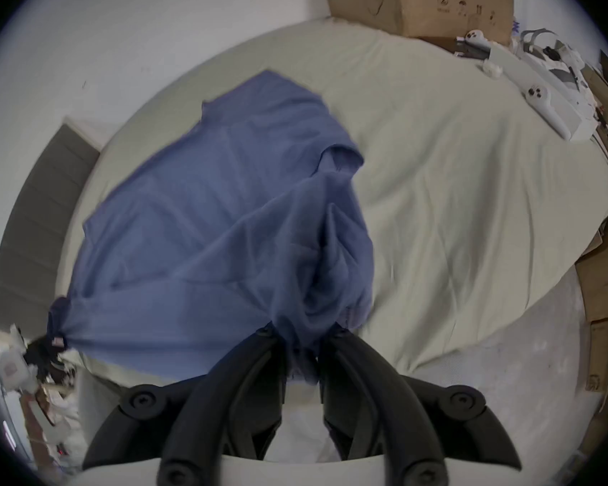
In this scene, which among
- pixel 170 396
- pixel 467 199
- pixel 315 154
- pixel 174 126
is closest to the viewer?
pixel 170 396

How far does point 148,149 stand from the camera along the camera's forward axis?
1.152ft

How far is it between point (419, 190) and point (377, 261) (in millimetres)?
75

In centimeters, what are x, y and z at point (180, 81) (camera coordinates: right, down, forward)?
(-53.3, -69.5, 58.3)

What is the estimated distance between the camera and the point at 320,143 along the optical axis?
0.205 m

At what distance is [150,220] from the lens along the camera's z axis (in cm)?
24.2

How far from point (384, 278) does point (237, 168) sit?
0.657 ft

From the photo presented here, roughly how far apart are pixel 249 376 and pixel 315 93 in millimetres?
328

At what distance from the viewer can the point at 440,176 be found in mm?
156

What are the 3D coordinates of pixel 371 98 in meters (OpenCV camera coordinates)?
(0.091, -0.191, 0.217)

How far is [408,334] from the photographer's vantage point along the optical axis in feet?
0.400

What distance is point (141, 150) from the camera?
0.367 m

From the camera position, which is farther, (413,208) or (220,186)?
(220,186)

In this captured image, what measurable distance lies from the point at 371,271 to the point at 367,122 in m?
0.171

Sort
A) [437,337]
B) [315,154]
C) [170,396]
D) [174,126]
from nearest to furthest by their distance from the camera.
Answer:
[170,396] < [437,337] < [315,154] < [174,126]

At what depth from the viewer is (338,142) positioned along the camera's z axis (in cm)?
19.9

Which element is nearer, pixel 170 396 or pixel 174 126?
pixel 170 396

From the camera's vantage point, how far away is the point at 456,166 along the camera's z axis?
0.155 m

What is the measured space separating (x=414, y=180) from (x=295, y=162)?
12.2 cm

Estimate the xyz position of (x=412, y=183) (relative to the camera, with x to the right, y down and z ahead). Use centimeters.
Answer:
(9.7, -5.3, 16.1)

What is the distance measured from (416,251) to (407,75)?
0.297 metres

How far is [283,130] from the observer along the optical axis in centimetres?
23.2

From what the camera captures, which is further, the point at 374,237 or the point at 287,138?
the point at 287,138
